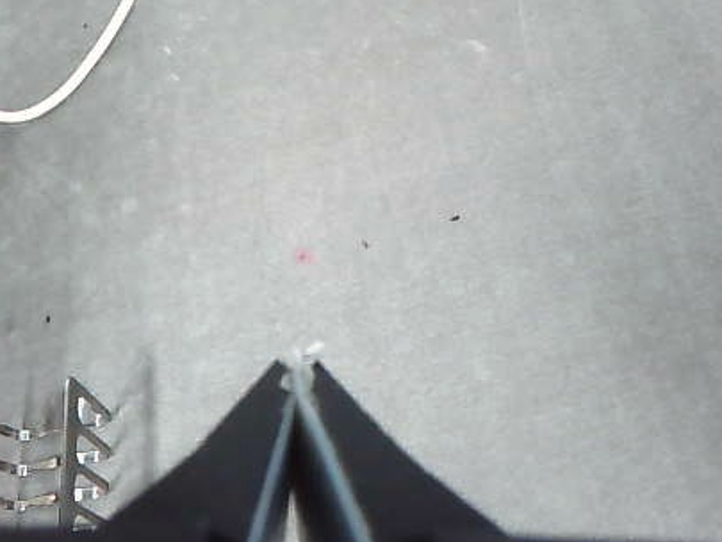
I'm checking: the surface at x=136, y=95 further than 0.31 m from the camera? yes
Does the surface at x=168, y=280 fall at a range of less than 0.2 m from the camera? no
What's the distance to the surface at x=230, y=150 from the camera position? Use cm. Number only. 50.1
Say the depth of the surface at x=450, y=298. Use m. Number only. 0.432
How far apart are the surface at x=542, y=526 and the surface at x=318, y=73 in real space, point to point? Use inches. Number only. 11.8
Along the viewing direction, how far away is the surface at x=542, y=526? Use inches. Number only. 14.9
